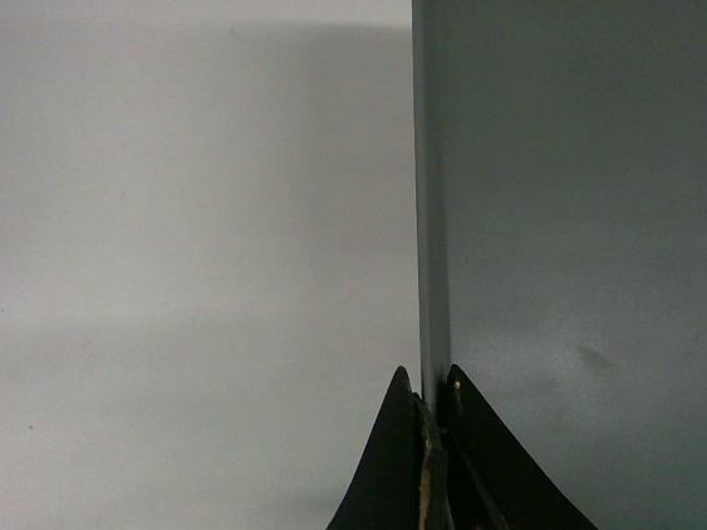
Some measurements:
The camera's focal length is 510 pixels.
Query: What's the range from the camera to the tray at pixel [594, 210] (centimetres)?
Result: 11.6 cm.
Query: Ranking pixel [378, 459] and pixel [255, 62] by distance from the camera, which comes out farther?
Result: Pixel [255, 62].
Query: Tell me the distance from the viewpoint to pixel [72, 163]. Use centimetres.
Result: Roughly 26.5 cm from the viewpoint.
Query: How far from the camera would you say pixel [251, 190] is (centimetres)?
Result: About 26.1 cm from the camera.
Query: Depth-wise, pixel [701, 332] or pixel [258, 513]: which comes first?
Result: Pixel [701, 332].
